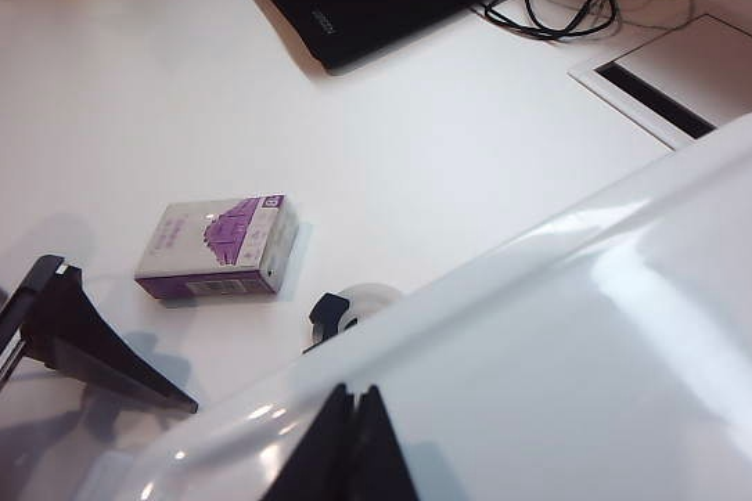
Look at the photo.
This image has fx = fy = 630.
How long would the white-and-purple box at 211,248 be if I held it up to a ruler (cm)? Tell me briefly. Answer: About 8.1 cm.
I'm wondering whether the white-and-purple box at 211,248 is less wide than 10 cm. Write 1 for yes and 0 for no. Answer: 1
